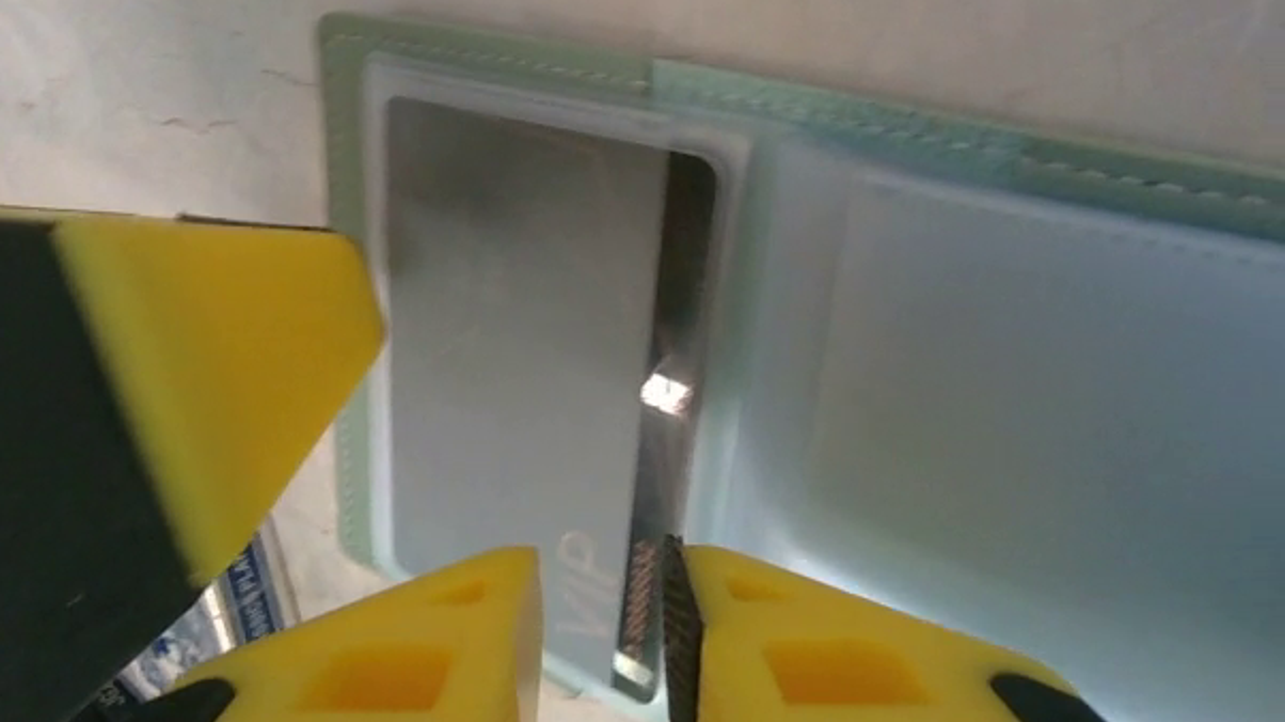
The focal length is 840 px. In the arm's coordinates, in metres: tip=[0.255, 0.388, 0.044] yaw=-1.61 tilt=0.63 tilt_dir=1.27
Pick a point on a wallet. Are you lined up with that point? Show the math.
Wallet: at (1029, 379)
Going straight down, the gripper lands at: (695, 503)
Offset right in the image ≈ 0.036 m
Offset up in the image ≈ 0.026 m
Image right, in the arm's axes = (cos(yaw), sin(yaw)) = (cos(-1.61), sin(-1.61)) = (-0.039, -0.999)
Image up, in the arm's axes = (-sin(yaw), cos(yaw)) = (0.999, -0.039)
Move = offset right × image right + offset up × image up = 0.036 × (-0.039, -0.999) + 0.026 × (0.999, -0.039) = (0.025, -0.037) m
Target = tip + move = (0.255, 0.388) + (0.025, -0.037) = (0.280, 0.351) m
Length of the move = √(0.025² + (-0.037)²) = 0.045 m
Lined up (within 0.02 m)? 0.045 ≥ 0.02, so no
